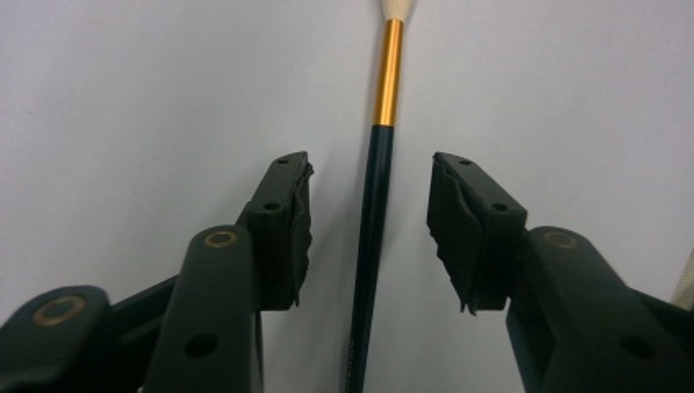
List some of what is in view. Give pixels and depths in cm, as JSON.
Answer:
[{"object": "brush", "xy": [372, 213], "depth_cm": 11.8}]

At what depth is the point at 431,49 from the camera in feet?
0.413

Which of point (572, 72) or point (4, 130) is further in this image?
point (572, 72)

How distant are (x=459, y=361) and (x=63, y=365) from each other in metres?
0.120

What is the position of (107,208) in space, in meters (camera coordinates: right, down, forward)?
(-0.075, 0.004, 0.111)

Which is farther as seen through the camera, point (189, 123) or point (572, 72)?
point (572, 72)

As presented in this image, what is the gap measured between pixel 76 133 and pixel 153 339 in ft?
0.262

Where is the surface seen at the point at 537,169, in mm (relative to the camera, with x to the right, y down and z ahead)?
(72, -10, 133)

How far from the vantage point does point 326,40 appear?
0.395ft

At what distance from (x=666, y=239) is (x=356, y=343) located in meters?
0.132

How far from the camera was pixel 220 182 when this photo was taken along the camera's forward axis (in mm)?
116

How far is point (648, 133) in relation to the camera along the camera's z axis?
140 mm

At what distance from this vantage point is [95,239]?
11.0 cm

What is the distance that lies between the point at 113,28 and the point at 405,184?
0.106 m

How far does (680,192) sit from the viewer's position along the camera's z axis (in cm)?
14.3

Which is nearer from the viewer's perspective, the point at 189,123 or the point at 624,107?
the point at 189,123

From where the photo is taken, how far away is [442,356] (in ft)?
0.421

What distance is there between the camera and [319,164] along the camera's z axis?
12.1cm
